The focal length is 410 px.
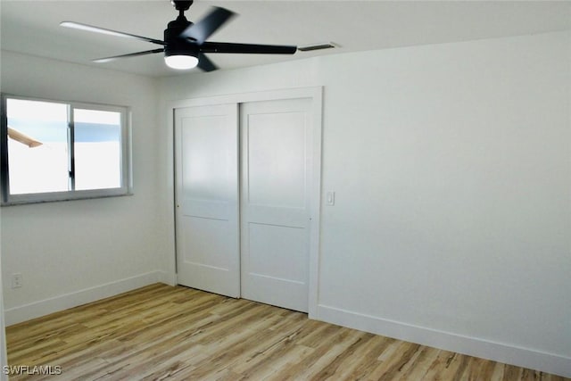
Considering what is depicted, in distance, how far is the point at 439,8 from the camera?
7.73 feet

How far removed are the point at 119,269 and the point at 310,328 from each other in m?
2.24

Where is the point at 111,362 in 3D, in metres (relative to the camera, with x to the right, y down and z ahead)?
(-1.26, 1.25, 2.94)

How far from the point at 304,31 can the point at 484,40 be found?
4.28ft

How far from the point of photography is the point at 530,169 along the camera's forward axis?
2.84 m

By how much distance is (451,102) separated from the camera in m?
3.07

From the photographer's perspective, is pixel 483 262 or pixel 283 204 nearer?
pixel 483 262

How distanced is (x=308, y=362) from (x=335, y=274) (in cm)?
90

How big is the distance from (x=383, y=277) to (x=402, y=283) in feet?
0.55

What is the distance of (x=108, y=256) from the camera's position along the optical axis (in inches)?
170

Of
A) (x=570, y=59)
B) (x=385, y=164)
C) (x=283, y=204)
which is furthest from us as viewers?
(x=283, y=204)

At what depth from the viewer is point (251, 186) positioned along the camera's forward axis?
4184 millimetres

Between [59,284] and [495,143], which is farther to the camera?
[59,284]

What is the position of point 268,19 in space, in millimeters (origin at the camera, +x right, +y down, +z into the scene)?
(-105, -1091, 2590)

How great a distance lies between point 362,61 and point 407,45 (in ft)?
1.29

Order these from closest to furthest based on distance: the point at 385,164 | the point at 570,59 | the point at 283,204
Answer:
the point at 570,59 → the point at 385,164 → the point at 283,204

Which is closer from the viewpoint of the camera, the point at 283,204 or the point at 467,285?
the point at 467,285

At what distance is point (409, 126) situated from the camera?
3236 mm

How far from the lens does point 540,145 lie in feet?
9.20

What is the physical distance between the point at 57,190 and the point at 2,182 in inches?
18.2

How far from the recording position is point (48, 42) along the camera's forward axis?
3178 millimetres

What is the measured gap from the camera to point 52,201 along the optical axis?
3.76 meters

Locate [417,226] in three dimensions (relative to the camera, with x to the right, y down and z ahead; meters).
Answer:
(1.05, 0.29, 3.25)
